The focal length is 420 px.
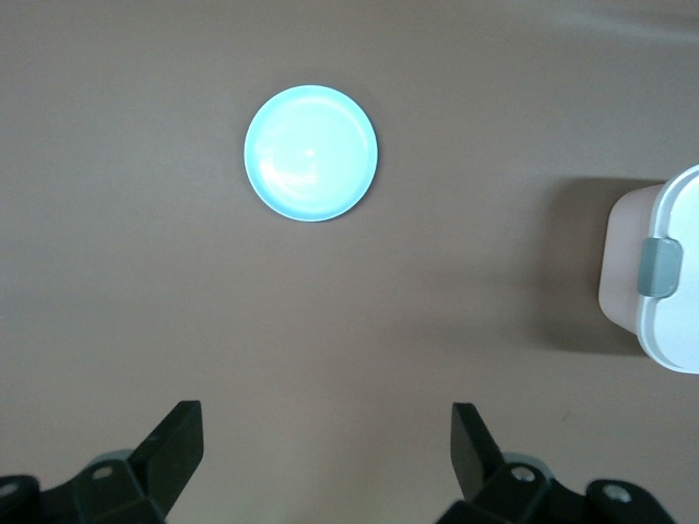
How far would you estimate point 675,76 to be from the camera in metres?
0.582

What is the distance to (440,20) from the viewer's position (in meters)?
0.580

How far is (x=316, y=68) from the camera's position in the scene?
1.940ft

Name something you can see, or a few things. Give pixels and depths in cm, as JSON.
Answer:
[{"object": "white lidded box", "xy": [661, 273], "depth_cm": 45.8}, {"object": "light blue plate", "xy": [311, 153], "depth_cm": 60.0}]

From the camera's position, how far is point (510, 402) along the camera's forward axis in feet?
2.121

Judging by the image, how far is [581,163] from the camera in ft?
1.967

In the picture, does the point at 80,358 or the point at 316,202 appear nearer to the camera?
the point at 316,202

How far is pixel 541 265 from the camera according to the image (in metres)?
0.619

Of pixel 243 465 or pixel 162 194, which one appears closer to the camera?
pixel 162 194

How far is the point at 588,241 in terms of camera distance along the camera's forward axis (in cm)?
61.3

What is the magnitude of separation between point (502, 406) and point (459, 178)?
35.3 cm

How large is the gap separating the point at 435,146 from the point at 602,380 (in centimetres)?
43.4

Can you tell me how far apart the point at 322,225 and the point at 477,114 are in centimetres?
27.0

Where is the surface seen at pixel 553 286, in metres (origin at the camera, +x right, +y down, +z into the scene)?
(0.295, 0.029, 0.623)

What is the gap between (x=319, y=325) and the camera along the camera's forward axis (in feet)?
2.092

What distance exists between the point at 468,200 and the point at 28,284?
67.2 cm

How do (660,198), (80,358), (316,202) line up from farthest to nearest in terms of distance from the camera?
(80,358), (316,202), (660,198)

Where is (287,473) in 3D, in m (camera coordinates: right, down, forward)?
(-0.104, 0.328, 0.669)
